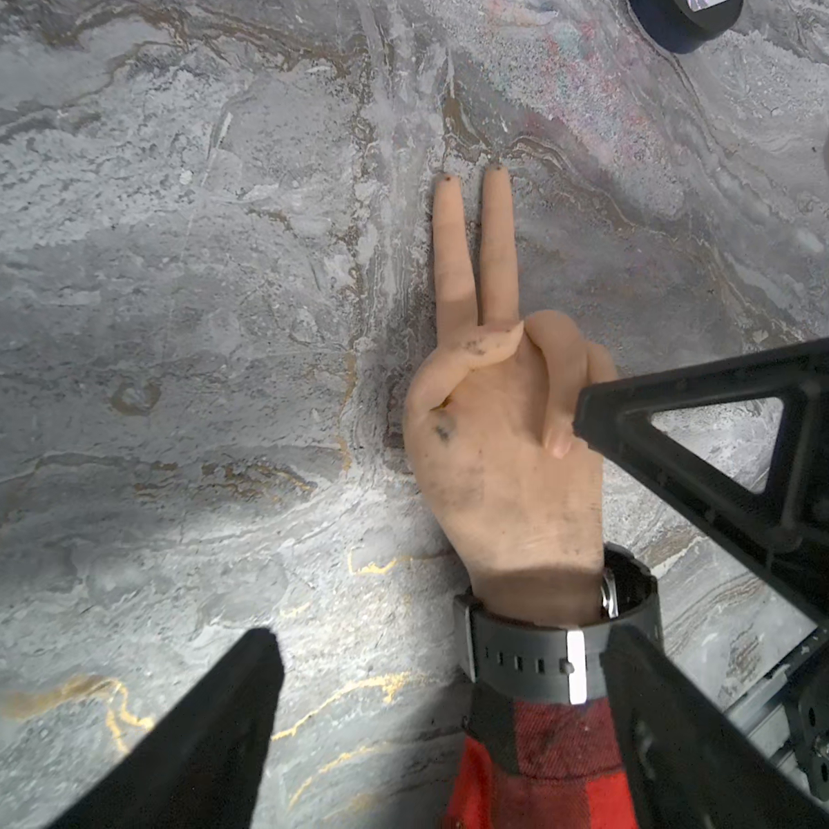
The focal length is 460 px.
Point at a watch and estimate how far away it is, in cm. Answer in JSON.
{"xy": [535, 663], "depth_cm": 16.5}
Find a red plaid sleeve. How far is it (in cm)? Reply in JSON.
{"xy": [540, 767], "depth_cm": 16.5}
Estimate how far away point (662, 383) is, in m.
0.144
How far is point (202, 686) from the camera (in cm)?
7.7
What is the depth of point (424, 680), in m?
0.198
